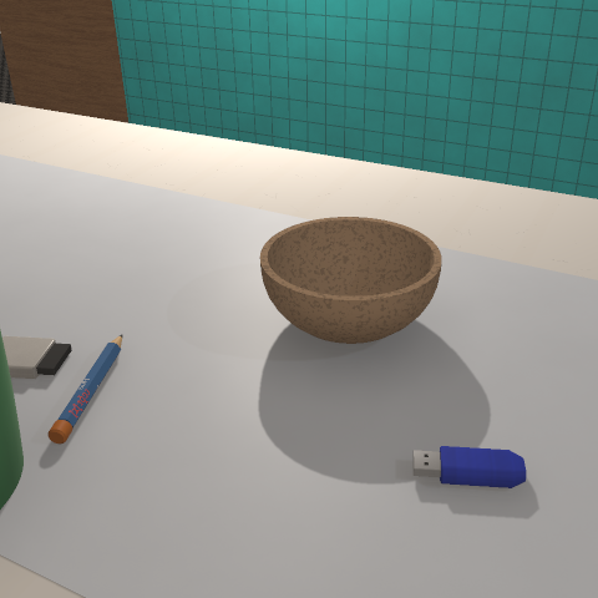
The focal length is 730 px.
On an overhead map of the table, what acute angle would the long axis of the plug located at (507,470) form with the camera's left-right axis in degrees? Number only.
7
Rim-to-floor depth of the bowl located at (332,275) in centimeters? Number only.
4.2
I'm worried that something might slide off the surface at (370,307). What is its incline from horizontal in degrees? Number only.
88
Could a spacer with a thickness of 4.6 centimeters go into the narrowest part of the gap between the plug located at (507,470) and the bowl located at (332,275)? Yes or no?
yes
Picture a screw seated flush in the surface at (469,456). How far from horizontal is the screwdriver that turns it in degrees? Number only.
90
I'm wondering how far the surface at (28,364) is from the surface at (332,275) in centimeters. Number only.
18.3
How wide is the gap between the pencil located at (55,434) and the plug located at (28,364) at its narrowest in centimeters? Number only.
1.9
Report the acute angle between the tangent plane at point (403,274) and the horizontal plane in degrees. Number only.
57
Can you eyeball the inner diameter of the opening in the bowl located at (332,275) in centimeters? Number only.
9.3
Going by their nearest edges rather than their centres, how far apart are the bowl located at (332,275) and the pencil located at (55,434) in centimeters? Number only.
8.5
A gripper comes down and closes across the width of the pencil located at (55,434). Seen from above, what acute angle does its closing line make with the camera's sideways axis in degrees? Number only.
9
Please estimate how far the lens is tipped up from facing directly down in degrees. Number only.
59
